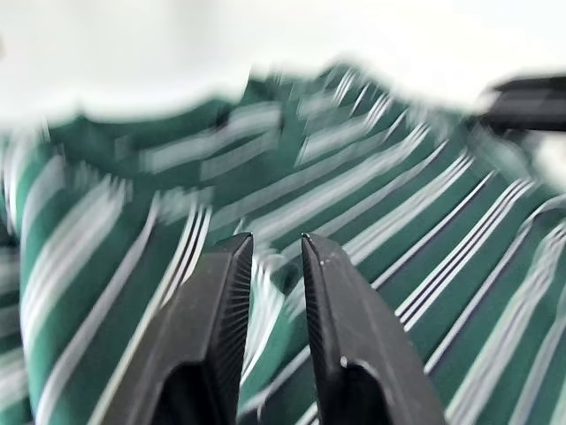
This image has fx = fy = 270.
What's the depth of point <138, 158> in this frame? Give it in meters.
Point <138, 158> sits about 0.170 m away.
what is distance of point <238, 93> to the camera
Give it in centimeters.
22.2 cm or so.
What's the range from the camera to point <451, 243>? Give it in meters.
The depth is 0.194 m.
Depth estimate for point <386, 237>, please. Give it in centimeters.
18.4 cm or so.
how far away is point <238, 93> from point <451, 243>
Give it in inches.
Roughly 8.0 in.
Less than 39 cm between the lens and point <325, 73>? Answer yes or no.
yes
